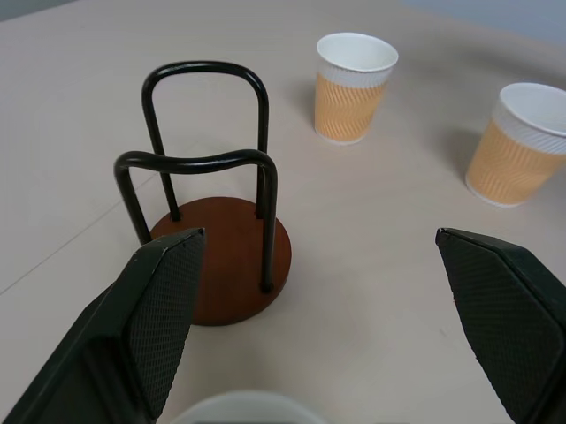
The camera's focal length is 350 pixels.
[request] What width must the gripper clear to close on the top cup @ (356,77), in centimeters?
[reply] My estimate is 6.0 centimeters.
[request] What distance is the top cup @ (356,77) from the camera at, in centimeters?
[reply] I'd say 29.0 centimeters.
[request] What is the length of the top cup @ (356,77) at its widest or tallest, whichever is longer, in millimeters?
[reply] About 100 millimeters.
